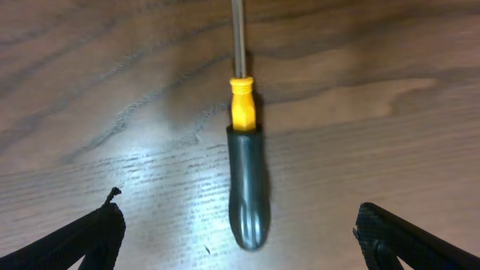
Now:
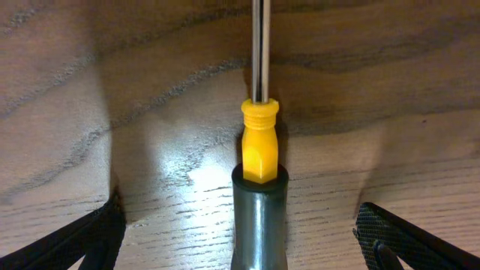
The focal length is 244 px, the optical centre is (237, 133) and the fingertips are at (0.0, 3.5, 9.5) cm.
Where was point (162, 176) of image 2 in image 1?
[177, 138]
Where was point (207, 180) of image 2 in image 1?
[209, 140]
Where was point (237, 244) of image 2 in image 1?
[232, 182]
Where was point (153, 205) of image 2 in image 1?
[171, 161]
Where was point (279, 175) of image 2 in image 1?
[257, 126]
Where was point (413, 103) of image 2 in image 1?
[342, 78]
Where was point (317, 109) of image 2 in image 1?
[280, 84]
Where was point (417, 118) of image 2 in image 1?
[346, 89]
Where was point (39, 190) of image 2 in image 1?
[93, 152]
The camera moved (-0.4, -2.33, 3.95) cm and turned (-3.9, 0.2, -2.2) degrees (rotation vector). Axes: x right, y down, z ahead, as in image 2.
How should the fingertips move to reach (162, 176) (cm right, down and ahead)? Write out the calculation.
Match in image 1: (177, 138)
Lens distortion: small
With the camera's turn undone = (177, 138) rotated by (3.9, -0.2, 2.2) degrees = (176, 119)
Shift in y = 119 - 176 = -57 px
Pixels from centre = 119 - 133 = -14 px
Depth = (focal length × move down - pixels from centre × move ahead) / shift = (244 × (-2.33) - (-14) × 3.95) / (-57) = (-568.52 - (-55.3)) / (-57) = -513.22 / (-57) = 9.0 cm
Right of the camera = (x - centre x) × depth / focal length = (162 - 237) × 9.0 / 244 = -2.8 cm
Down from the camera = (y - centre y) × depth / focal length = (176 - 133) × 9.0 / 244 = 1.6 cm
Offset = (right, down, depth) - fingertips = (-2.8, 1.6, 9.0) - (0.0, 3.5, 9.5) = (-2.8, -1.9, -0.5) cm
If I closed now, would that point be between the fingertips? no
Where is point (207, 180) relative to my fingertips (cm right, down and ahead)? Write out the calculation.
Match in image 1: (209, 140)
Lens distortion: small
With the camera's turn undone = (209, 140) rotated by (3.9, -0.2, 2.2) degrees = (208, 122)
Shift in y = 122 - 180 = -58 px
Pixels from centre = 122 - 133 = -11 px
Depth = (focal length × move down - pixels from centre × move ahead) / shift = (244 × (-2.33) - (-11) × 3.95) / (-58) = (-568.52 - (-43.45)) / (-58) = -525.07 / (-58) = 9.1 cm
Right of the camera = (x - centre x) × depth / focal length = (207 - 237) × 9.1 / 244 = -1.1 cm
Down from the camera = (y - centre y) × depth / focal length = (180 - 133) × 9.1 / 244 = 1.8 cm
Offset = (right, down, depth) - fingertips = (-1.1, 1.8, 9.1) - (0.0, 3.5, 9.5) = (-1.1, -1.7, -0.4) cm
If I closed now, would that point be between the fingertips? maybe
